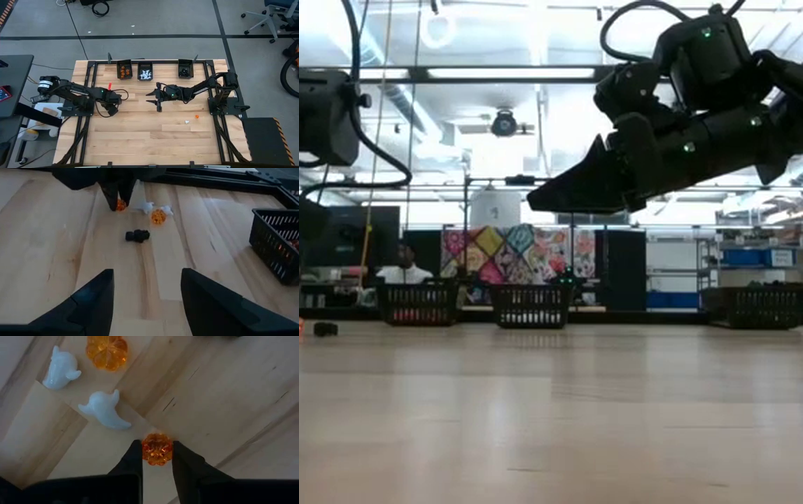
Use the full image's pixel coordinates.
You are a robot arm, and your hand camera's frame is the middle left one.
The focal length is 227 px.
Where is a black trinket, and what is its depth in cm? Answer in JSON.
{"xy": [137, 236], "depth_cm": 31.9}
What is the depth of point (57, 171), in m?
0.300
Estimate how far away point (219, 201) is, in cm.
45.5
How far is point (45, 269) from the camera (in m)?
0.262
